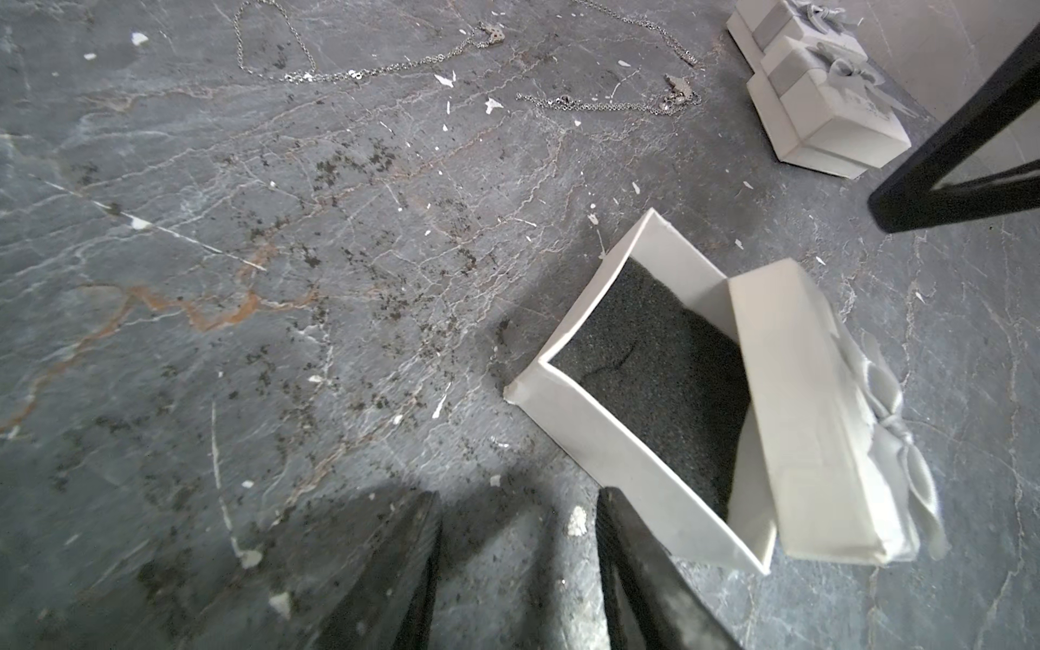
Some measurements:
> I'm curious how long the white box at <839, 123> is.
4.0 in
